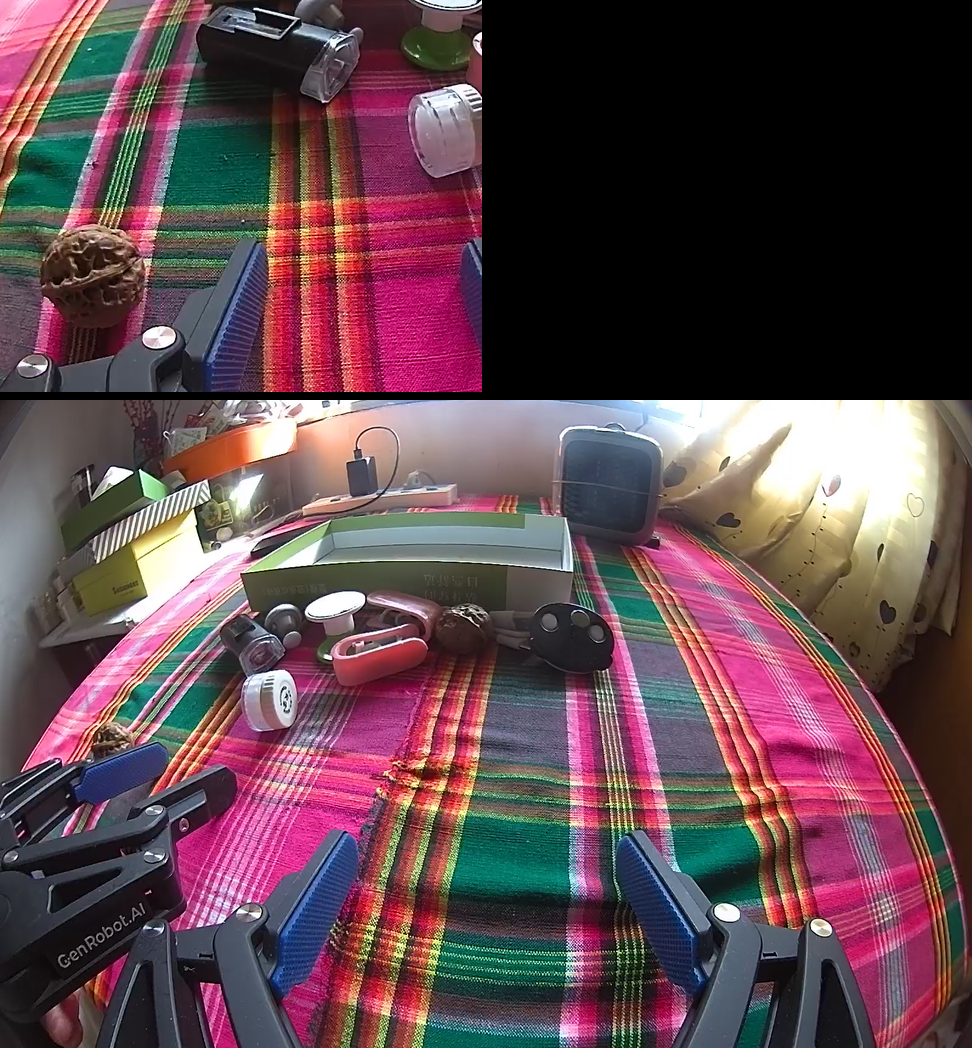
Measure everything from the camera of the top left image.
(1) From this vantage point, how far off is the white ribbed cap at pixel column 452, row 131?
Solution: 11.8 cm
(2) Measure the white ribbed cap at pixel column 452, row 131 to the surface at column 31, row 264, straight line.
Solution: 14.7 cm
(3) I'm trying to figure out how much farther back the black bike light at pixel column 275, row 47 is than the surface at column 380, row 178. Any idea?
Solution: 2.2 cm
